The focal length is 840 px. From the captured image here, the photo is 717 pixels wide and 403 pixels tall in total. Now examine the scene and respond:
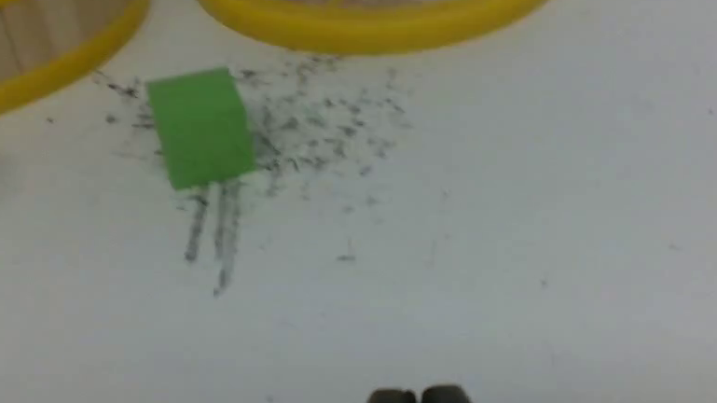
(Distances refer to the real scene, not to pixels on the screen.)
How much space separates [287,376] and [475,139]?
145 mm

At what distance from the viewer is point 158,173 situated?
0.36 metres

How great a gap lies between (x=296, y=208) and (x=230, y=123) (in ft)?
0.14

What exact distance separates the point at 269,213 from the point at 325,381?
0.09m

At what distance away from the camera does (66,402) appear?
0.27 metres

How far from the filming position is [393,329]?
11.28 inches

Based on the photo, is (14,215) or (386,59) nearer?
(14,215)

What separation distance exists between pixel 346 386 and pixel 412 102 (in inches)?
6.44

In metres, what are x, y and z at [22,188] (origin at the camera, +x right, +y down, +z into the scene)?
(-0.140, -0.005, 0.360)

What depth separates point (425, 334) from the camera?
284 mm

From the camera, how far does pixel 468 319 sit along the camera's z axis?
288 millimetres

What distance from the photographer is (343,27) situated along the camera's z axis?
418 millimetres

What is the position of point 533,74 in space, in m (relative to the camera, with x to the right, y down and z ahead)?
(0.084, -0.061, 0.403)

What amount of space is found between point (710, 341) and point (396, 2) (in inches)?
9.12

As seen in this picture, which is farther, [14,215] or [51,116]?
[51,116]

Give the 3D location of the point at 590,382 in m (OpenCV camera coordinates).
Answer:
(0.074, 0.058, 0.265)

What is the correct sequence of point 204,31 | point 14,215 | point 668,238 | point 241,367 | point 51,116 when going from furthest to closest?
point 204,31 → point 51,116 → point 14,215 → point 668,238 → point 241,367

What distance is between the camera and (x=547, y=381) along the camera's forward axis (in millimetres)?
266

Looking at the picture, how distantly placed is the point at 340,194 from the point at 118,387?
0.384ft

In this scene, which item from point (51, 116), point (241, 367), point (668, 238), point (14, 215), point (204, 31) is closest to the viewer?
point (241, 367)

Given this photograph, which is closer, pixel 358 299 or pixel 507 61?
pixel 358 299

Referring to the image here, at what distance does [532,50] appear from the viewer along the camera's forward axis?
1.378 ft

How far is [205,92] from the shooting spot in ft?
1.13
